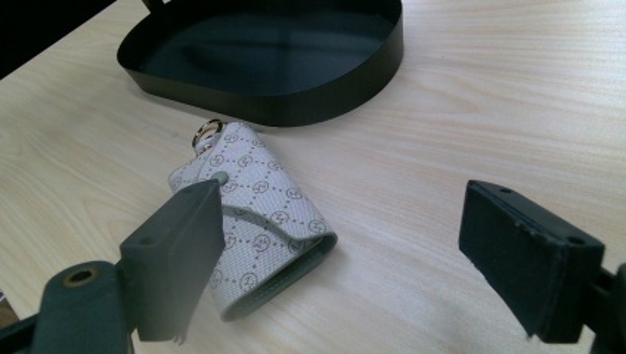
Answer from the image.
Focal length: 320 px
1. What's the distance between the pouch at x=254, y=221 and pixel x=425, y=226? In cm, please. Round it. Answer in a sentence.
From the pouch at x=254, y=221 to pixel x=425, y=226 it is 8 cm.
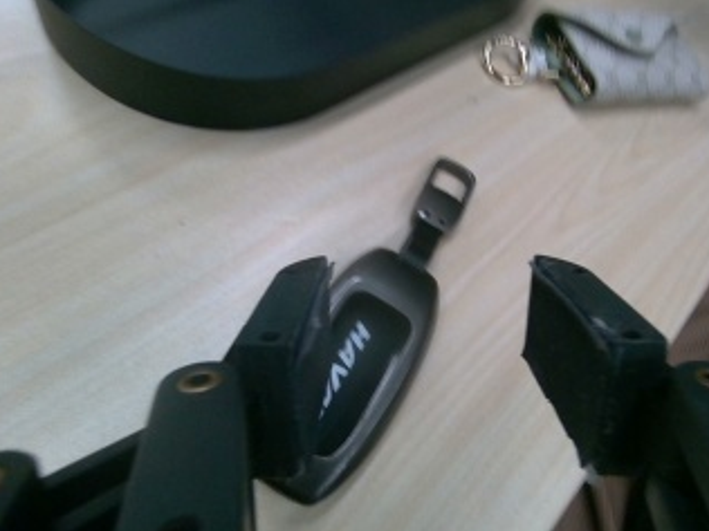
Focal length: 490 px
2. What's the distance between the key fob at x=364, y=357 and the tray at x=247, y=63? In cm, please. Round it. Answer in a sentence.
From the key fob at x=364, y=357 to the tray at x=247, y=63 it is 15 cm.
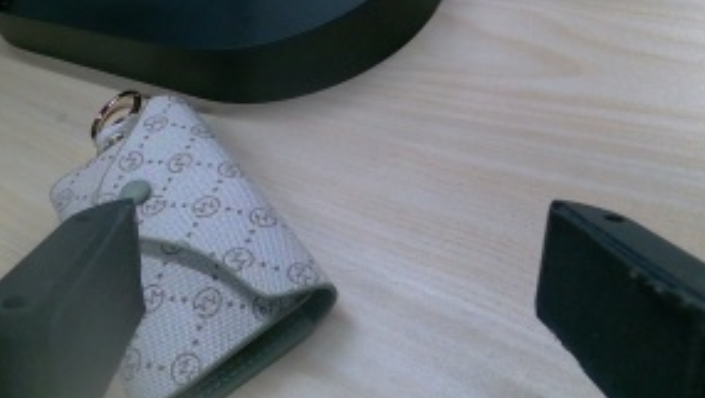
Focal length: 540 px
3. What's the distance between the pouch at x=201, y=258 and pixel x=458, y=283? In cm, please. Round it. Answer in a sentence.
From the pouch at x=201, y=258 to pixel x=458, y=283 it is 7 cm.
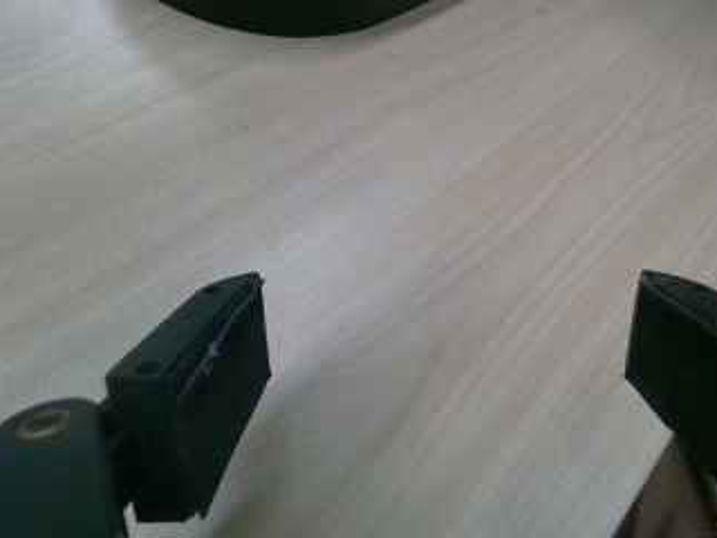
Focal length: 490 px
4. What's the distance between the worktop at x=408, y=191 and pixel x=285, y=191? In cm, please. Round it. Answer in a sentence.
From the worktop at x=408, y=191 to pixel x=285, y=191 it is 4 cm.
